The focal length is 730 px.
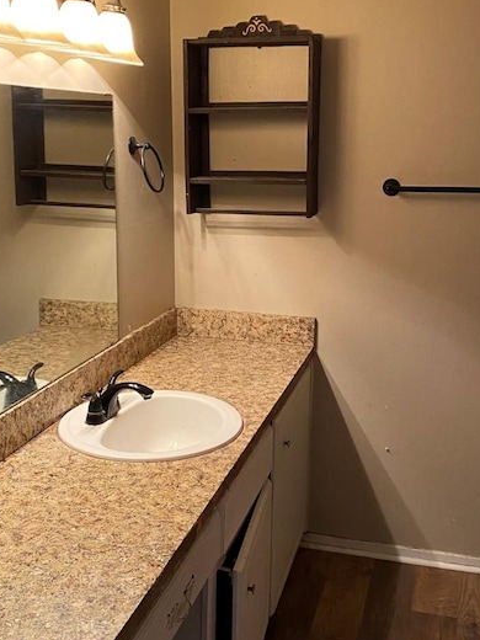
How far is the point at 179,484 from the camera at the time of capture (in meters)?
1.56

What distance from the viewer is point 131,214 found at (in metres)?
2.23

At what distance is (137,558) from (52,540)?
6.6 inches

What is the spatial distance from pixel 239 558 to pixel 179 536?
399mm

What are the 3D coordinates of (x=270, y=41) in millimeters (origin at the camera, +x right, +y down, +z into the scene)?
(96, -887, 2281)

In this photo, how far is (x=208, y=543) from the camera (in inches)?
61.0

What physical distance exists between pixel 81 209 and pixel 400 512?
60.7 inches

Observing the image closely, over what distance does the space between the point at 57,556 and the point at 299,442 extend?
3.99 ft

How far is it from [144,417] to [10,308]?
0.49 metres

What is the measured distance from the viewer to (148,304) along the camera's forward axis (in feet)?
7.91

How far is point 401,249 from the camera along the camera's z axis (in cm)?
239

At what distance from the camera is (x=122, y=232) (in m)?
2.18

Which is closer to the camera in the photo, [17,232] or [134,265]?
[17,232]

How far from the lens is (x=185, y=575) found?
4.62 feet

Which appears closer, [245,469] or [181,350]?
[245,469]

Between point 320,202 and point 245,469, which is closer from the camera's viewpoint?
point 245,469

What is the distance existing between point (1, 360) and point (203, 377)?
0.67 meters

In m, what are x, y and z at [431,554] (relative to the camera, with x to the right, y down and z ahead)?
(0.68, 0.83, 2.64)

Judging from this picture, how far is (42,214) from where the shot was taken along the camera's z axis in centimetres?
181

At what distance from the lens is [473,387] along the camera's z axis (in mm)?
2443

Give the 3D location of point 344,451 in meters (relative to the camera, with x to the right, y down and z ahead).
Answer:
(0.37, 0.46, 2.63)
